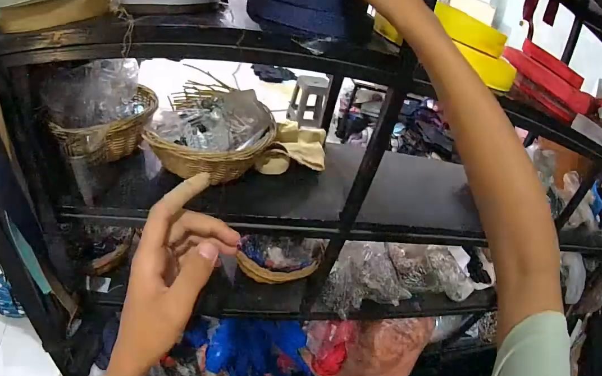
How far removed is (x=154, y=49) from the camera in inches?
12.91

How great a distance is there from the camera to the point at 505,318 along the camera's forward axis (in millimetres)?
233

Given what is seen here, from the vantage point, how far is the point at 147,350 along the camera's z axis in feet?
0.731

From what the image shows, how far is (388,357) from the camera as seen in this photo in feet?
2.670

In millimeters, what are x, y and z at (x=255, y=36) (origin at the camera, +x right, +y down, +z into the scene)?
(-43, -164, 345)

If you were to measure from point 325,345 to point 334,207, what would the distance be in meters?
0.370

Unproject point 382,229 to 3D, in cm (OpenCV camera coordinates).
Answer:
(13.9, 6.7, 57.6)

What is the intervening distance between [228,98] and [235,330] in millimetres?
489

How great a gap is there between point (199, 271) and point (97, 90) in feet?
1.458

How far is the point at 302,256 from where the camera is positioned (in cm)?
68.6

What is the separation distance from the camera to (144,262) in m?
0.232

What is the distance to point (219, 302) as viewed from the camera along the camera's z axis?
0.712 metres

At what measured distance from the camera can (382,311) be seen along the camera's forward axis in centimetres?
80.9

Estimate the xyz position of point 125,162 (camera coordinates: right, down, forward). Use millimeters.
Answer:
(-299, -51, 542)

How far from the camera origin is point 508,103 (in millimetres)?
435

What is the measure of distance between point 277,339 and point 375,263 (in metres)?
0.291
